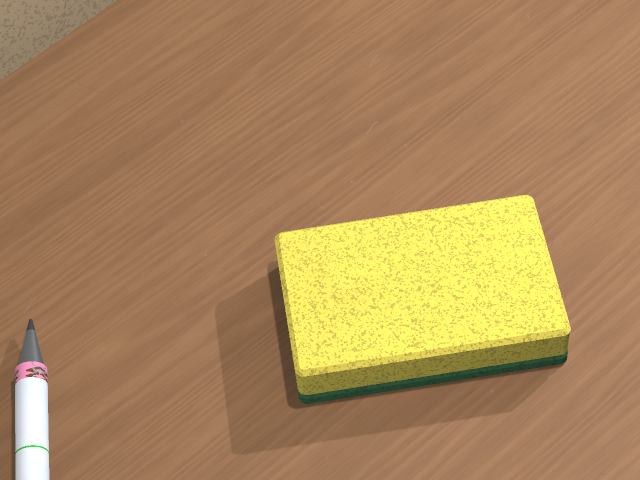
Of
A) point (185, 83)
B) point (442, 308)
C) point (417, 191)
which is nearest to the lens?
point (442, 308)

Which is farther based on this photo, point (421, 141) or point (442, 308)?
point (421, 141)

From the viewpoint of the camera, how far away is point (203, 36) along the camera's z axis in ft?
2.412

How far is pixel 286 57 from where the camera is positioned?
2.374ft

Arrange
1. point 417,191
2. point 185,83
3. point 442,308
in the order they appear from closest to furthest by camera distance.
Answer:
point 442,308 < point 417,191 < point 185,83

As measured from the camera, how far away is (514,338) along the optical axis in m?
0.595

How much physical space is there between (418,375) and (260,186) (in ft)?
0.411

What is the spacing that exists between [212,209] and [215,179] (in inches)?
0.66

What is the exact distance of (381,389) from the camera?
609mm

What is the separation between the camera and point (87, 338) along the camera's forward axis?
0.636 m

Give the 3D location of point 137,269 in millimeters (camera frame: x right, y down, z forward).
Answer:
(-78, 13, 656)

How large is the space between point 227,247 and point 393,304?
89 millimetres

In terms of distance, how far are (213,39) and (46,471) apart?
0.789 feet

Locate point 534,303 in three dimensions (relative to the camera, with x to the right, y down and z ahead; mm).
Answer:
(85, 25, 604)

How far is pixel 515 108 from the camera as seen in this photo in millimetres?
696

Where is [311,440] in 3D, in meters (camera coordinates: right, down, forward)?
(-0.003, 0.079, 0.601)

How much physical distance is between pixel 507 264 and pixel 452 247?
2.4 cm

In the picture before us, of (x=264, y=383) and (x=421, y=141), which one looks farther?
(x=421, y=141)

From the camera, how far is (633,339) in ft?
2.031

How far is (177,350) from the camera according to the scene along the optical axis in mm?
630

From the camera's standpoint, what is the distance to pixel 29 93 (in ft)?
2.364

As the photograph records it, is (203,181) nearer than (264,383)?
No

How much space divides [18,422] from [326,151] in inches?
7.33
